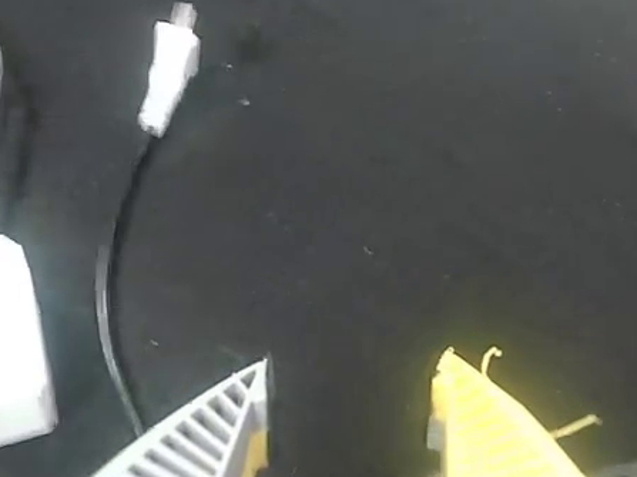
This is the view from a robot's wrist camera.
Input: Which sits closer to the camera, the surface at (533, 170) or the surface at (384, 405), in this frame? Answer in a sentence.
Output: Weighing the surface at (533, 170) against the surface at (384, 405) for camera distance, the nearer is the surface at (384, 405).
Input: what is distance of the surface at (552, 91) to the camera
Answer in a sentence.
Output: The depth of the surface at (552, 91) is 0.302 meters.
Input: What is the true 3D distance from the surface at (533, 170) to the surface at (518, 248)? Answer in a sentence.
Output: The surface at (533, 170) and the surface at (518, 248) sit about 0.043 meters from each other.
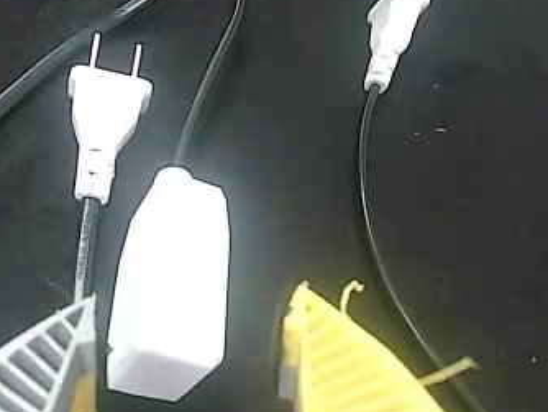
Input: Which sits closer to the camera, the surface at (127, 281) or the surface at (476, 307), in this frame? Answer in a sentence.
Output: Weighing the surface at (127, 281) against the surface at (476, 307) for camera distance, the nearer is the surface at (127, 281).
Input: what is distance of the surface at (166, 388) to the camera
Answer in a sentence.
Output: The depth of the surface at (166, 388) is 0.176 meters.
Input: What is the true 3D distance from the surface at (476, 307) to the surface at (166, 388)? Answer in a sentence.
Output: The surface at (476, 307) and the surface at (166, 388) sit about 0.109 meters from each other.
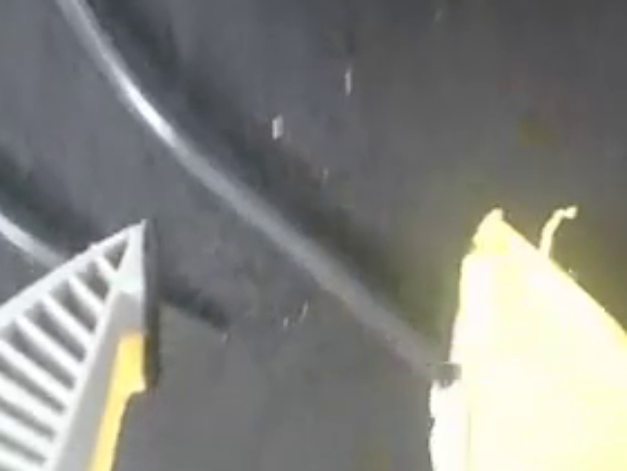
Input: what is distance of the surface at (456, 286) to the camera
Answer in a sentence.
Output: The depth of the surface at (456, 286) is 0.181 meters.
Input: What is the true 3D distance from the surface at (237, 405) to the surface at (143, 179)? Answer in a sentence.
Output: The surface at (237, 405) and the surface at (143, 179) sit about 0.045 meters from each other.
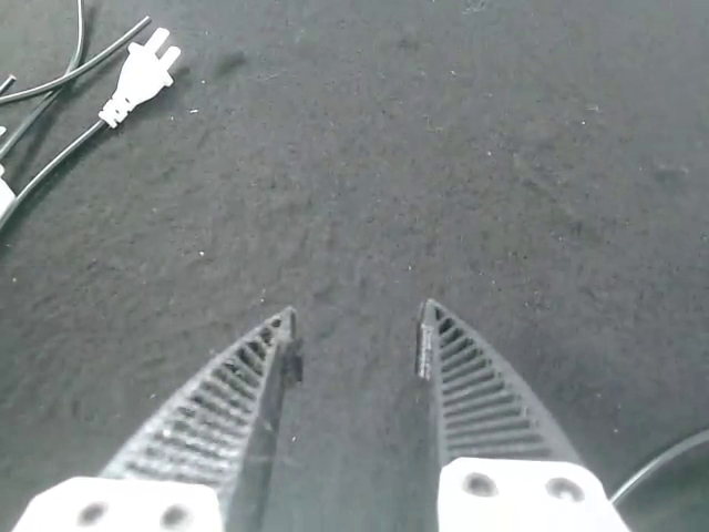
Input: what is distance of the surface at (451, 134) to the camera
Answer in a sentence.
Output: The depth of the surface at (451, 134) is 0.226 meters.
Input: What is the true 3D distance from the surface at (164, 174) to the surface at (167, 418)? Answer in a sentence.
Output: The surface at (164, 174) and the surface at (167, 418) sit about 0.153 meters from each other.
